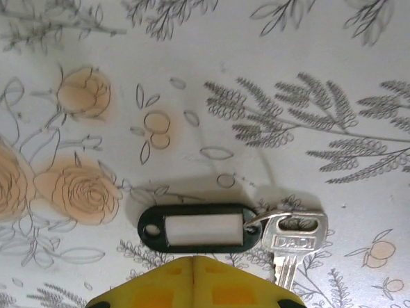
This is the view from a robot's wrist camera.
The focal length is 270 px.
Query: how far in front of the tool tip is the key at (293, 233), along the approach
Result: 0.5 inches
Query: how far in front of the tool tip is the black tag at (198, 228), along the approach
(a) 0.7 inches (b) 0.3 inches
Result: (a)
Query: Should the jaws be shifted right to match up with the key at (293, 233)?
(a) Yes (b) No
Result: (a)
